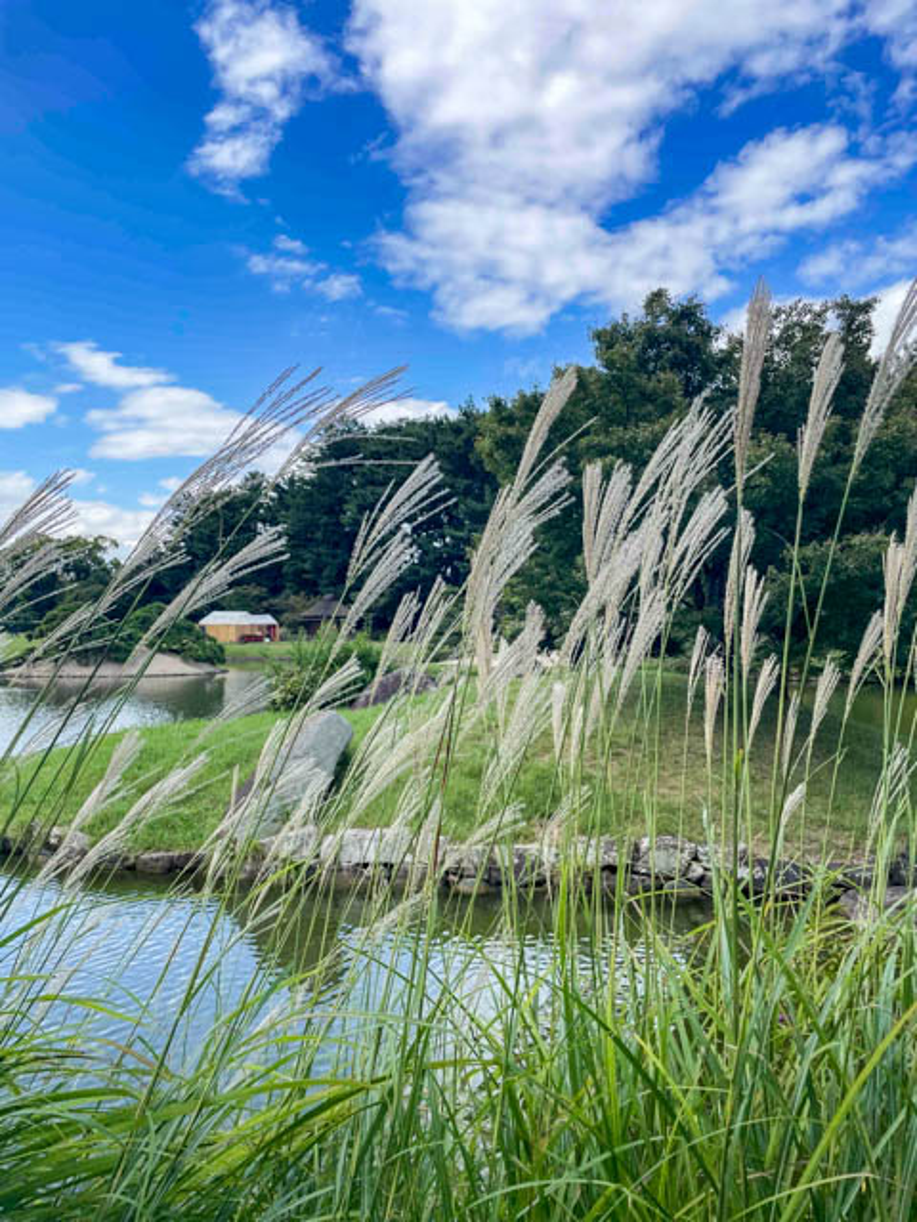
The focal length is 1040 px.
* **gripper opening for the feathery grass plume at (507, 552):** 0.07 metres
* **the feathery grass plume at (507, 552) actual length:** 0.30 metres
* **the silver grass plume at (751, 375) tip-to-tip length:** 0.26 metres
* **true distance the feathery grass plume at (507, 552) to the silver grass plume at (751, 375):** 0.38 metres
